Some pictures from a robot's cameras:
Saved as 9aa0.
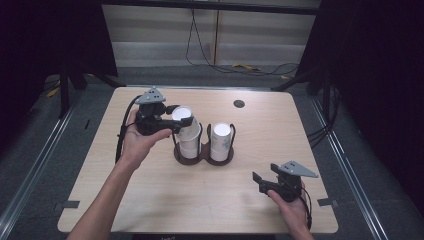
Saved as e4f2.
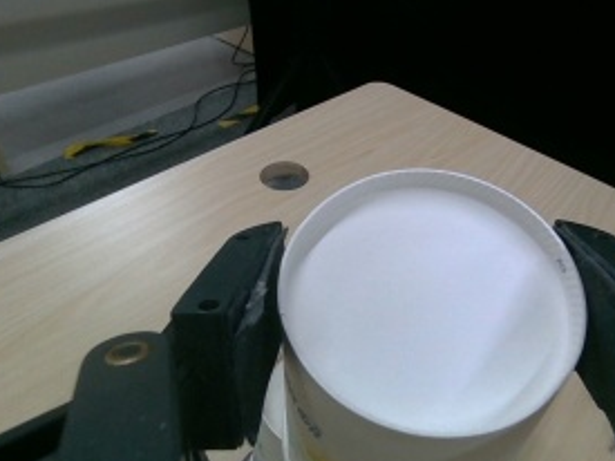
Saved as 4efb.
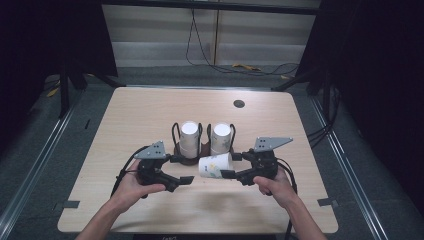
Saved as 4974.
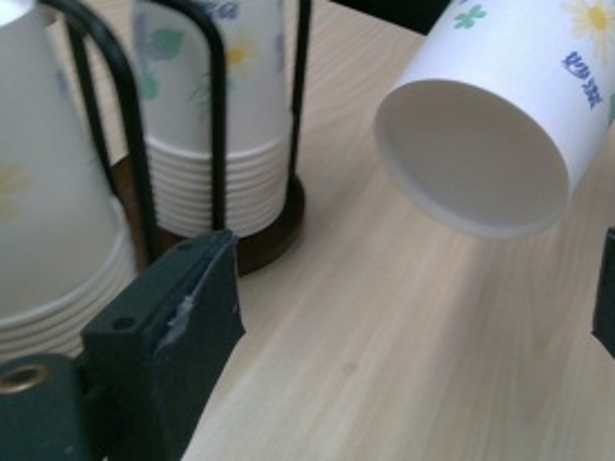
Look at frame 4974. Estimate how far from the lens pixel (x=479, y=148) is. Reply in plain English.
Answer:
About 11.7 cm.
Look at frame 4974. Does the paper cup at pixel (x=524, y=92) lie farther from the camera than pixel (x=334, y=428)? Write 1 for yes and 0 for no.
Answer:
0
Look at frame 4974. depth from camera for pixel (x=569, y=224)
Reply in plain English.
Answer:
30.5 cm.
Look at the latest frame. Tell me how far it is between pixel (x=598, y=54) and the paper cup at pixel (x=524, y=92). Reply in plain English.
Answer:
roughly 2.6 cm
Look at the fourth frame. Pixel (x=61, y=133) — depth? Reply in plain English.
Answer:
Depth: 14.0 cm.
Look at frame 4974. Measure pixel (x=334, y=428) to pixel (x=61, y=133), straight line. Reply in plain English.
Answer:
Just about 14.2 cm.
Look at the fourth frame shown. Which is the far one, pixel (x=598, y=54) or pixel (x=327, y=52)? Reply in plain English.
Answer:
Pixel (x=327, y=52) sits farther back.
